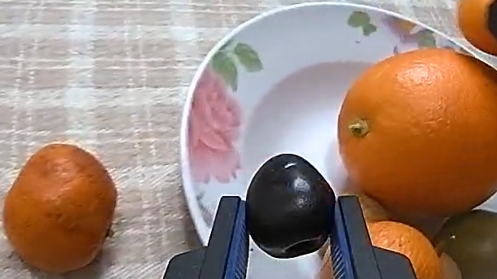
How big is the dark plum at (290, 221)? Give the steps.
Actual size ≈ 2.6 cm
Edges: (290, 154), (290, 258)
Apparent size = 258 − 154 = 104 px
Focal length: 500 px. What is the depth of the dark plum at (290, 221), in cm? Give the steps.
Distance = focal length × actual size ÷ apparent size = 500 × 2.6 ÷ 104 = 12.5 cm
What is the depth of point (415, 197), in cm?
16.4
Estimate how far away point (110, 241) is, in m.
0.16
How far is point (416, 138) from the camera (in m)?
0.16
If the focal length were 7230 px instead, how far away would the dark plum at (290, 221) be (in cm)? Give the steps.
Distance = focal length × actual size ÷ apparent size = 7230 × 2.6 ÷ 104 = 180.8 cm
